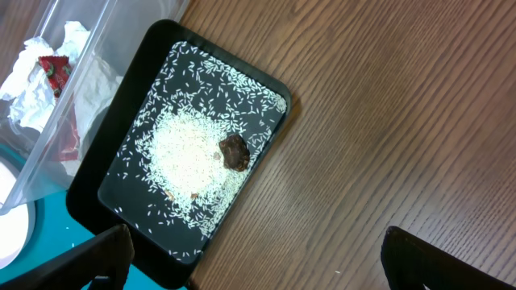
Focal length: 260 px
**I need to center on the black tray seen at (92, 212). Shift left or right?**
Left.

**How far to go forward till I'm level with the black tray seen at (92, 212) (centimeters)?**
20.2 cm.

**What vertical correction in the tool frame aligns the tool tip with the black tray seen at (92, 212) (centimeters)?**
15.4 cm down.

